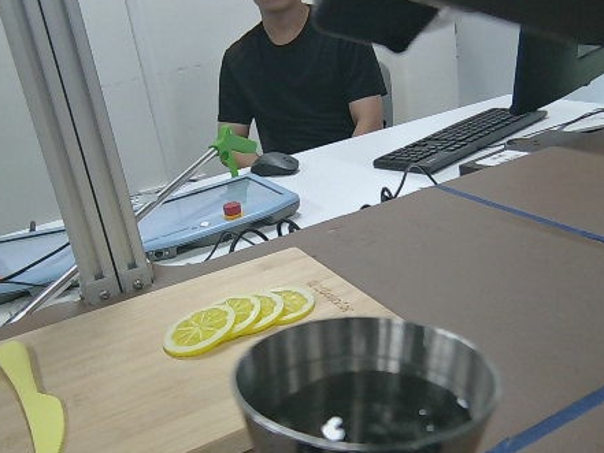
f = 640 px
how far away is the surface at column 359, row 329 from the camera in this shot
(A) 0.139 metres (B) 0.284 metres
(A)
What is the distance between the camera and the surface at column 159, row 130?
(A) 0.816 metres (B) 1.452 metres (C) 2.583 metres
(C)
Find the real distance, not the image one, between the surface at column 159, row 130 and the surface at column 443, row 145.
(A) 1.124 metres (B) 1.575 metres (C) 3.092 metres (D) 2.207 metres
(B)
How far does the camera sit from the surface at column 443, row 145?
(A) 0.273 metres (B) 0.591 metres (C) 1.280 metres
(C)
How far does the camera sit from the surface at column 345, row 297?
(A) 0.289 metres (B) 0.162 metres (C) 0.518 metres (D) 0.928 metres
(C)
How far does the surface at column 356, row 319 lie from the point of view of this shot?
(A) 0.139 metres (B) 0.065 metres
(A)
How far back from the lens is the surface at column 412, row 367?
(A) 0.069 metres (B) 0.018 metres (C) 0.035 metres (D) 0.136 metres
(D)
